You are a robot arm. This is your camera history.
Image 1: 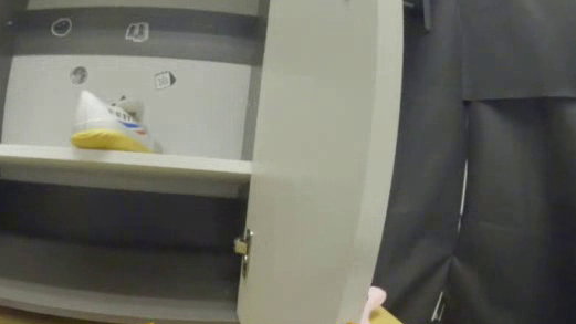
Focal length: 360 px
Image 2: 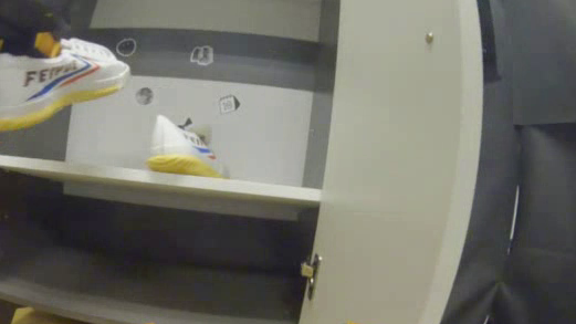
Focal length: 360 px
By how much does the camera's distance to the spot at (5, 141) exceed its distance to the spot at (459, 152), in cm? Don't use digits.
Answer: twenty-four centimetres
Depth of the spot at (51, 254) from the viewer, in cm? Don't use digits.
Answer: fifty-two centimetres
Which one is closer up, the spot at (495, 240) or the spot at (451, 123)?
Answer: the spot at (451, 123)
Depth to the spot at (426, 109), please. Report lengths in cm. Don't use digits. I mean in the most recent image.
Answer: twenty-one centimetres
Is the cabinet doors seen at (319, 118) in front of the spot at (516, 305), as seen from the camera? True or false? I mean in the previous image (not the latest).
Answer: true
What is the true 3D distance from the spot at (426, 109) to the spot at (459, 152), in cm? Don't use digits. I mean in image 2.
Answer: five centimetres
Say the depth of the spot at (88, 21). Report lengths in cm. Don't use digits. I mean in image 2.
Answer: sixty-two centimetres
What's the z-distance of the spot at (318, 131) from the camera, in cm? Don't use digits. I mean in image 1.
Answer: twenty-three centimetres
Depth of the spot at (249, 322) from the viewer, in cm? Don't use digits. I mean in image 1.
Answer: thirty-three centimetres
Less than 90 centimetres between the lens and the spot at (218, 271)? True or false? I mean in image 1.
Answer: true
